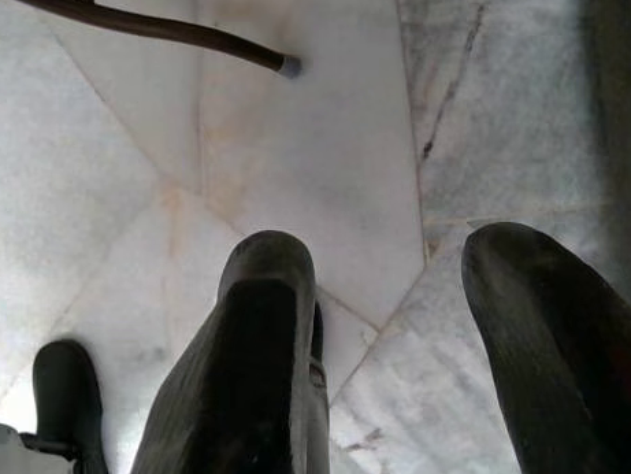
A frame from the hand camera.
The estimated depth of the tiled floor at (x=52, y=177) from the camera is 0.645 meters.
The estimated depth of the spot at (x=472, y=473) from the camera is 0.634 meters.
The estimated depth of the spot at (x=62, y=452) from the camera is 0.567 meters.
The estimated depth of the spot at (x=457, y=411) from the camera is 0.634 meters.
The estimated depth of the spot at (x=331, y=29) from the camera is 0.646 meters.
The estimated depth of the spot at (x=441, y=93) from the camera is 0.645 meters.
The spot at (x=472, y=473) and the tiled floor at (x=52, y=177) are 0.592 meters apart.
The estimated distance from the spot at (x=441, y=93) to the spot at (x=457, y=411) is 0.366 meters.
